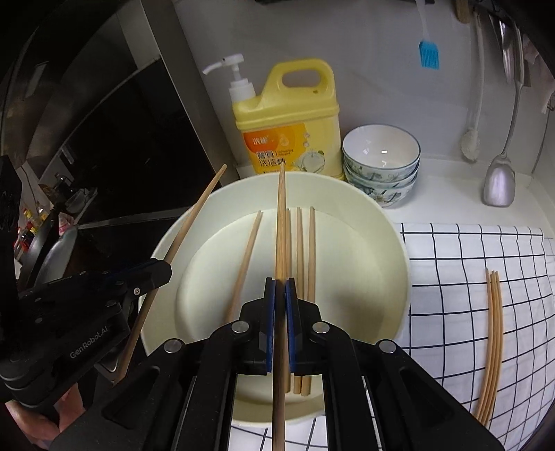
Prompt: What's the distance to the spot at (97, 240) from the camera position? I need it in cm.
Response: 48 cm

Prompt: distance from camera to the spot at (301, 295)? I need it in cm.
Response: 22 cm

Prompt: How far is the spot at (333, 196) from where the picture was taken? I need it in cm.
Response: 26 cm

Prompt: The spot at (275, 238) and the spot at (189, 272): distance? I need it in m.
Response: 0.13 m

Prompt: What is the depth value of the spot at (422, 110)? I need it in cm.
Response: 25 cm

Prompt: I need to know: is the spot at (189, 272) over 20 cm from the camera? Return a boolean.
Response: true

